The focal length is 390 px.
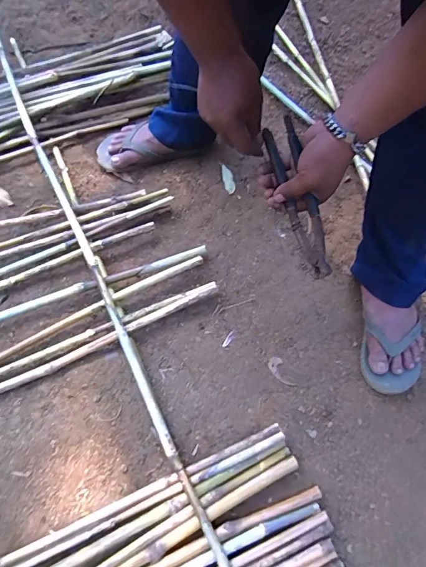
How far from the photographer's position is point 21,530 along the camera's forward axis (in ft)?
1.982

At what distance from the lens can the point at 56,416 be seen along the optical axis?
26.35 inches

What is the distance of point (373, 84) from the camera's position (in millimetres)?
428

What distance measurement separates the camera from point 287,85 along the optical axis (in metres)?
1.040

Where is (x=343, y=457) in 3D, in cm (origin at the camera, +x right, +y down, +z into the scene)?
(22.1, 29.7, 66.8)

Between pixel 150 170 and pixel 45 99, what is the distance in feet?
0.948

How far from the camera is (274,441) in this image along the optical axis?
63.7cm

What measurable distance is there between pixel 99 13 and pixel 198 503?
129.5cm

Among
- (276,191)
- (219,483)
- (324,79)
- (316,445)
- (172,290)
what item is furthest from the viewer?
(324,79)

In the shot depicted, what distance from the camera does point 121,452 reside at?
655 millimetres

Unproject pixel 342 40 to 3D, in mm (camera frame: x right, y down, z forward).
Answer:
(370, -695, 1122)

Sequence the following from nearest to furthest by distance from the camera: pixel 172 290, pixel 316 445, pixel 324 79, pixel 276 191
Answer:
1. pixel 276 191
2. pixel 316 445
3. pixel 172 290
4. pixel 324 79

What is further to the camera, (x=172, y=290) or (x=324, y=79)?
(x=324, y=79)

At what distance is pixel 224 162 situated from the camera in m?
0.927

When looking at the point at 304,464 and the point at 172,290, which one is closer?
the point at 304,464

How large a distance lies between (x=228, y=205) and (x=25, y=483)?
644 millimetres

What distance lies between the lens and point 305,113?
1.002 m

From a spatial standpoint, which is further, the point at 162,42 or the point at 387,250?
the point at 162,42

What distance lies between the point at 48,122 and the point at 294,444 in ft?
2.803

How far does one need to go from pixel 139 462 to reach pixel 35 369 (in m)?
0.239

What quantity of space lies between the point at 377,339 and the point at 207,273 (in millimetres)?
346

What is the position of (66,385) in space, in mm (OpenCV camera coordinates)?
(-256, 179, 689)

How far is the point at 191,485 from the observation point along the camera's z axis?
60.7 centimetres
